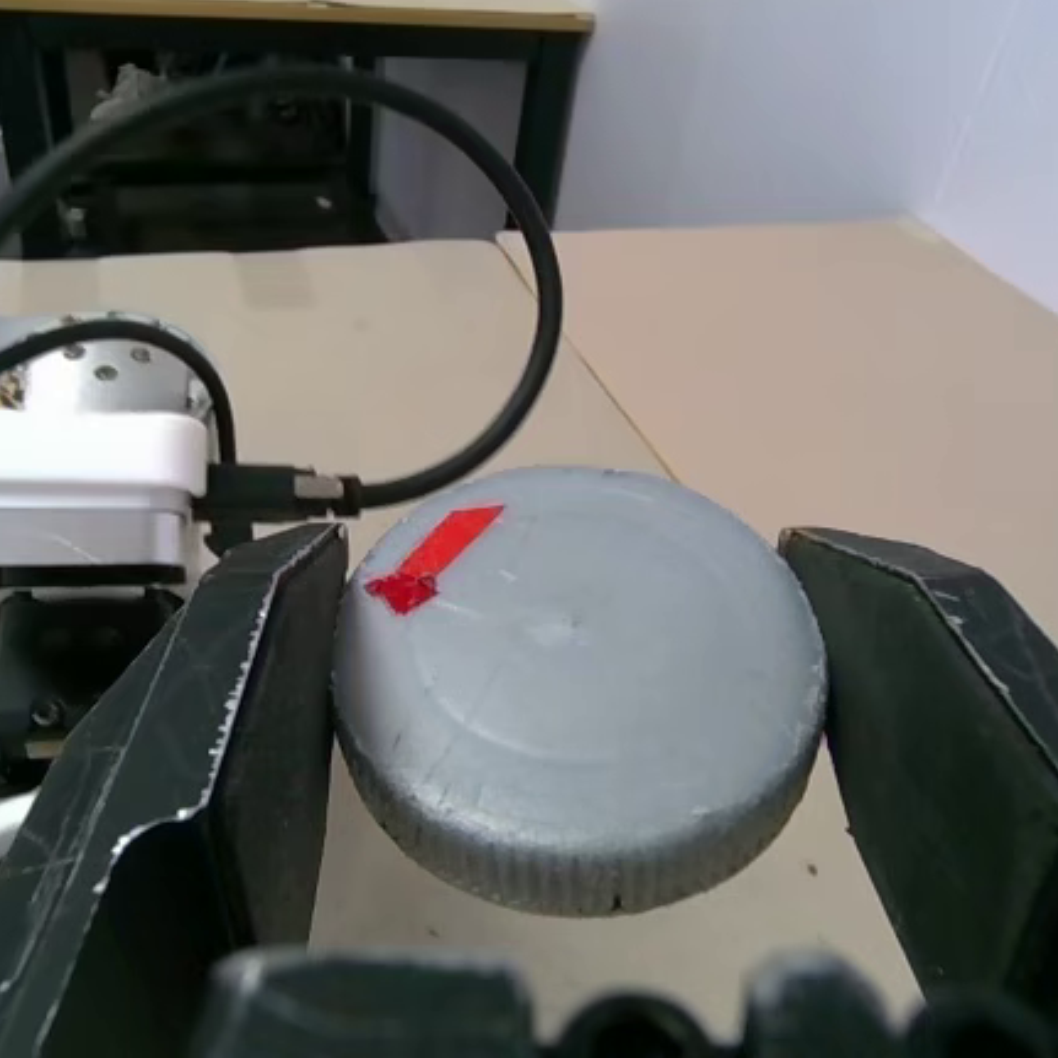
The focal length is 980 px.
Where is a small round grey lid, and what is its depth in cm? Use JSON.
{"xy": [583, 659], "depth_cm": 8.4}
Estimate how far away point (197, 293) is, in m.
0.590
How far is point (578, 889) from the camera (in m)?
0.073
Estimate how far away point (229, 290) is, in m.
0.595
